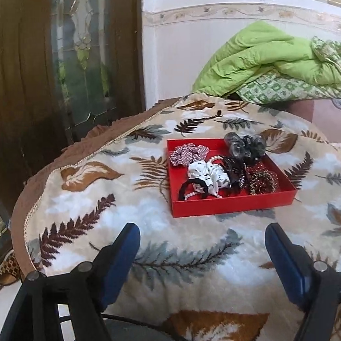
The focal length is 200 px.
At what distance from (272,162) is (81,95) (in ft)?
2.888

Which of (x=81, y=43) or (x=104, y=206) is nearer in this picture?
(x=104, y=206)

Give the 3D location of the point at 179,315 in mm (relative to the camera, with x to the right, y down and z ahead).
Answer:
(3, 172, 192)

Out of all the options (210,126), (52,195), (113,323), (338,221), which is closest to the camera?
(113,323)

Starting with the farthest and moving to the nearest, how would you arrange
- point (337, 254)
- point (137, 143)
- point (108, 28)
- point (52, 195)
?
1. point (108, 28)
2. point (137, 143)
3. point (52, 195)
4. point (337, 254)

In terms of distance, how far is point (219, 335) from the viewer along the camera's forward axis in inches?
6.61

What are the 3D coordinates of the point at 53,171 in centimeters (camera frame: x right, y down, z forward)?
(-28.9, 0.2, 43.1)

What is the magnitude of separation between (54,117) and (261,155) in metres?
0.834

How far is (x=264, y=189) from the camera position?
1.138 ft

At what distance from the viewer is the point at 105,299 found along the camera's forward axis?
2.63 inches

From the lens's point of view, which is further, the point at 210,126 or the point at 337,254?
the point at 210,126

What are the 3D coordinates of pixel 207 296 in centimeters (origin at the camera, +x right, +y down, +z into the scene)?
(3.9, 15.4, 20.5)

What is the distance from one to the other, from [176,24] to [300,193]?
1115 mm

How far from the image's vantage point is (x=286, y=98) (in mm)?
625

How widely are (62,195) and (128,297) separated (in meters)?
0.262

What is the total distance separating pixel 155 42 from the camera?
107.2 centimetres

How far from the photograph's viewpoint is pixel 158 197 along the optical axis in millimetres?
357

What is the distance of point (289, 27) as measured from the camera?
0.643m

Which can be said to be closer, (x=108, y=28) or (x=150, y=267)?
(x=150, y=267)

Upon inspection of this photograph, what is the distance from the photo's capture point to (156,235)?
279 mm

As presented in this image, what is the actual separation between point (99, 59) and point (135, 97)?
36.4cm

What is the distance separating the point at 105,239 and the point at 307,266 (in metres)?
0.287

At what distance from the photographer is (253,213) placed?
0.325 metres
